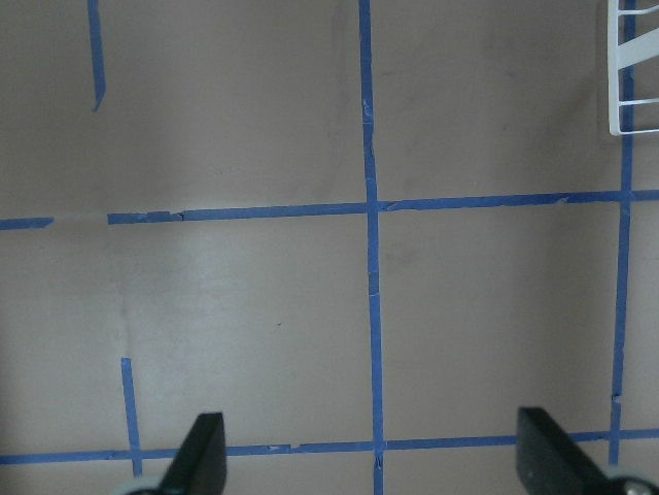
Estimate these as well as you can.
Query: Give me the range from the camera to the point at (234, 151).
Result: ~44.4 cm
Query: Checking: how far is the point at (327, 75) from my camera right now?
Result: ~43.4 cm
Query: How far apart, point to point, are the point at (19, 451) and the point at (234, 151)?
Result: ~37.8 cm
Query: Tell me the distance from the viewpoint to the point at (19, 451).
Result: ~48.6 cm
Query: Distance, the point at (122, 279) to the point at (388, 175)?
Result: ~27.3 cm
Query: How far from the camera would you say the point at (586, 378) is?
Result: ~47.2 cm
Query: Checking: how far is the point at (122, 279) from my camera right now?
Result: ~46.1 cm
